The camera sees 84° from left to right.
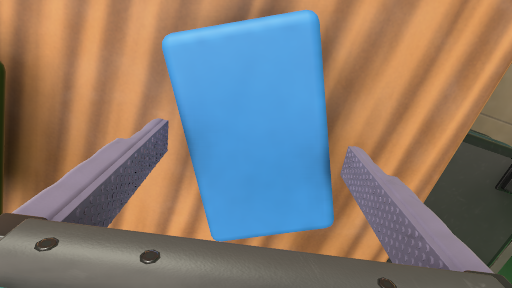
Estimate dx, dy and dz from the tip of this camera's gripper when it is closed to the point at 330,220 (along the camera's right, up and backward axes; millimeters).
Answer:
(56, -56, -12)

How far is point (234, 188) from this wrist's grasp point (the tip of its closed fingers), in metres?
0.034

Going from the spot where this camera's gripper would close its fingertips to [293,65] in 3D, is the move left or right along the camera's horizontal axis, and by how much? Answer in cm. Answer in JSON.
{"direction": "right", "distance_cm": 2.2}

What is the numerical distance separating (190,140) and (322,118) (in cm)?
9.1

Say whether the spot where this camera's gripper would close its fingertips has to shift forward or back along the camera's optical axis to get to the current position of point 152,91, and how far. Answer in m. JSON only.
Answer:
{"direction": "forward", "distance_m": 0.056}

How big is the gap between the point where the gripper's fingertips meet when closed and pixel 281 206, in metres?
0.048

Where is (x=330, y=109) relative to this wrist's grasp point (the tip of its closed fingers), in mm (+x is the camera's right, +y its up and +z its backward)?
(69, 36, -61)

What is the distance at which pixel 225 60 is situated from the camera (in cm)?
17.7

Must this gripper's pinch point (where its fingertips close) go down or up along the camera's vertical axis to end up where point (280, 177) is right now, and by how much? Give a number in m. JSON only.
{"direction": "down", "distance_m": 0.021}

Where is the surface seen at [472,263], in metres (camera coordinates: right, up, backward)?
(0.076, -0.042, -0.101)

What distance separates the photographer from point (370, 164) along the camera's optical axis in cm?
17.6

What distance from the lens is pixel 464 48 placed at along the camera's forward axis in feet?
0.819

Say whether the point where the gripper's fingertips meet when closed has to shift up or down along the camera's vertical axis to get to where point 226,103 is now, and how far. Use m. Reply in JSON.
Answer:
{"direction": "up", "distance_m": 0.030}

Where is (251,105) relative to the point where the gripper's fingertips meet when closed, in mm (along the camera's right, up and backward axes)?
(-4, 28, 21)

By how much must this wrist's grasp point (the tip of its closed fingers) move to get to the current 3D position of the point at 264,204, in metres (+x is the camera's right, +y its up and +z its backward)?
(0.005, -0.042, -0.005)

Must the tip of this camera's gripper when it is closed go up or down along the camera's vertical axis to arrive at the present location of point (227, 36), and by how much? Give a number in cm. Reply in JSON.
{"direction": "up", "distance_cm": 6.8}

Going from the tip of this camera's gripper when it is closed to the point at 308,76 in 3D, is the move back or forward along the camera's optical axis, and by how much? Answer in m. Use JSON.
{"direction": "back", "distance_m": 0.028}

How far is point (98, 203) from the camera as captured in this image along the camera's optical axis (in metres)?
0.114

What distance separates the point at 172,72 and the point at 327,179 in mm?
129

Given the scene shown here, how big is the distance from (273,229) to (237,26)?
0.148 metres
